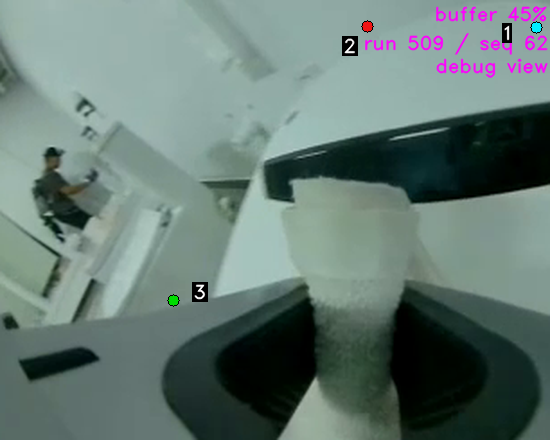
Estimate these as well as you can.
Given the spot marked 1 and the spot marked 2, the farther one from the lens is the spot marked 2.
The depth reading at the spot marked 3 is 98.2cm.
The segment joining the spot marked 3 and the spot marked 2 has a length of 99.7cm.
